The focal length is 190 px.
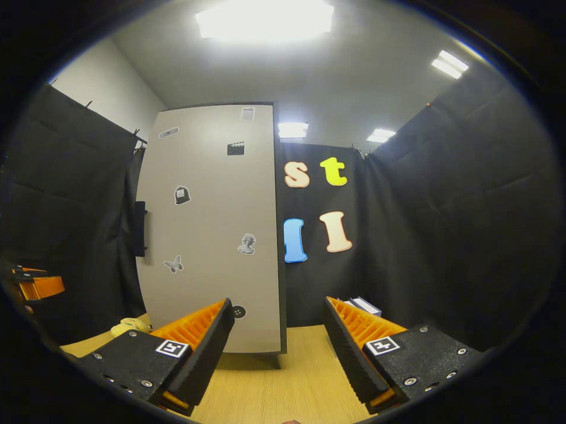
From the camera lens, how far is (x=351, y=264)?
3.446ft

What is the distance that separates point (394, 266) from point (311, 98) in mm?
2475

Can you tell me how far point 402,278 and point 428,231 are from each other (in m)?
0.32

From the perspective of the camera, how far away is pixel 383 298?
847 mm

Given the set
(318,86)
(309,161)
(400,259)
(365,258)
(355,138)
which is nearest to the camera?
(400,259)

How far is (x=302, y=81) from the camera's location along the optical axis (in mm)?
1793

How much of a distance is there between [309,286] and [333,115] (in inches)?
108.56

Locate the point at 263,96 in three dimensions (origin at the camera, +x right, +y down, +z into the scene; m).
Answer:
(-0.244, -1.804, 2.114)

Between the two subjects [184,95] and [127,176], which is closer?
[127,176]

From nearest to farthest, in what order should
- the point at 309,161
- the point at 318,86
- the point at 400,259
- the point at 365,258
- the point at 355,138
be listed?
1. the point at 400,259
2. the point at 365,258
3. the point at 309,161
4. the point at 318,86
5. the point at 355,138

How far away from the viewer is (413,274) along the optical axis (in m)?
0.73

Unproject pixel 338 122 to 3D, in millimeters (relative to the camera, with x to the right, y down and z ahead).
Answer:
(921, -1685, 2693)

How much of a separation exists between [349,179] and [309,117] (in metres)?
1.93

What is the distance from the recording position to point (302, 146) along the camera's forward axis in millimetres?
1406

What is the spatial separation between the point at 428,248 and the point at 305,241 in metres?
0.71

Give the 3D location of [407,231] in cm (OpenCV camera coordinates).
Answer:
(66.6, 11.5, 84.6)

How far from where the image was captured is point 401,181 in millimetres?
920

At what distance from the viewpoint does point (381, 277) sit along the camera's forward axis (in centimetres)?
90.8

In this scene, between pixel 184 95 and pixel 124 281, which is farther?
pixel 184 95

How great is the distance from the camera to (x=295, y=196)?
1228 mm

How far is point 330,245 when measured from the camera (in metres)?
1.10

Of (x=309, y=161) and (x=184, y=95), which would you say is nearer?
(x=309, y=161)

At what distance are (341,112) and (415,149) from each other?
7.011 ft
